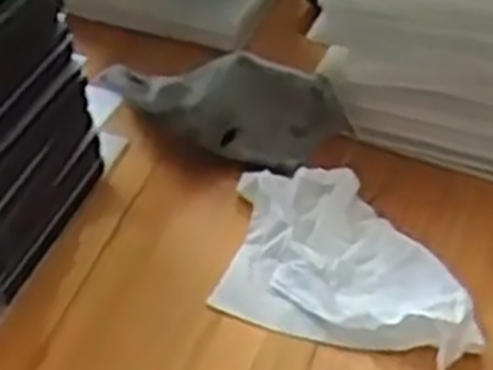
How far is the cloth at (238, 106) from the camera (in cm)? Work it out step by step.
Edge pixels: (109, 66), (336, 135)
Real size ≈ 13.7 cm
Apparent size = √((336 - 109)² + (135 - 66)²) = 237 px
Focal length ≈ 1000 px
Depth = focal length × real size / apparent size = 1000 × 13.7 / 237 = 57.8 cm
